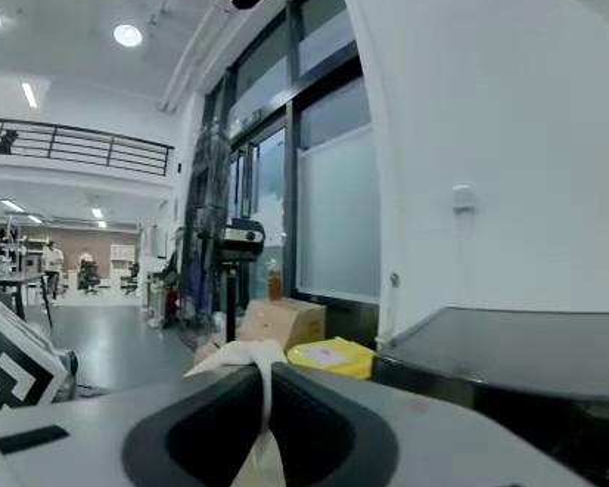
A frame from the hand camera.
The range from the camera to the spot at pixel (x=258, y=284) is 234 centimeters.
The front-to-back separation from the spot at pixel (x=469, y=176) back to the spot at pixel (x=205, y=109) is 314 centimeters.
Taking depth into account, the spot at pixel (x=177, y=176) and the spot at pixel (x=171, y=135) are 141 centimeters apart.
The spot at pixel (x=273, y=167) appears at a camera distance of 229 centimeters.
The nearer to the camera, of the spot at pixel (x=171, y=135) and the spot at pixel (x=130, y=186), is the spot at pixel (x=130, y=186).
